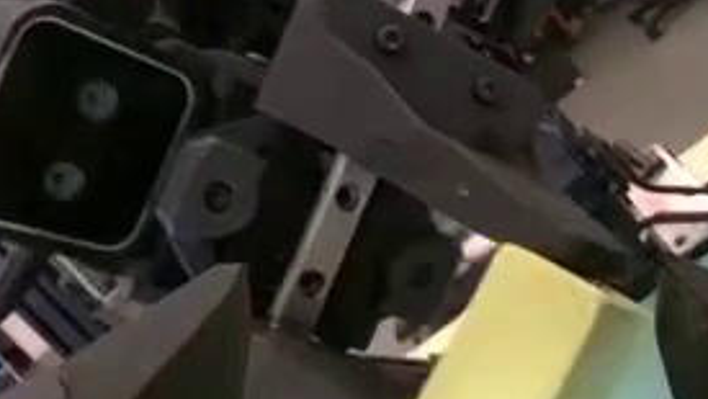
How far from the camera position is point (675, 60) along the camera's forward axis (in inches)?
127.14

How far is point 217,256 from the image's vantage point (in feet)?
0.58

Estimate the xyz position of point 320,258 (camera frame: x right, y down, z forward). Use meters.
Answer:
(-0.007, 0.012, 0.180)

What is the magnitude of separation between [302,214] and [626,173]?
0.54 meters

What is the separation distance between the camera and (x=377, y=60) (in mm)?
161

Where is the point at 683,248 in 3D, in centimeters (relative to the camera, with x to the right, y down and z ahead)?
(24.3, 3.6, 61.3)

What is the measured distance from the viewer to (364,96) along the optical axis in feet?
0.51

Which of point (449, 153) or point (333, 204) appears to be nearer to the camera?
point (449, 153)

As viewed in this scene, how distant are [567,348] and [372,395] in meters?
0.05

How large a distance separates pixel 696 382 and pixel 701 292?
0.01 metres

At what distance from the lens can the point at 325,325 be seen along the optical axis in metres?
0.18

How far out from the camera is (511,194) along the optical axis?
139 mm

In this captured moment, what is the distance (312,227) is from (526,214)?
5.9 cm

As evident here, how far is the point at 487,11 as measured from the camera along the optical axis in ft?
0.66

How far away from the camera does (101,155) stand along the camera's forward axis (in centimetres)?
17.2

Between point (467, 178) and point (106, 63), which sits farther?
point (106, 63)
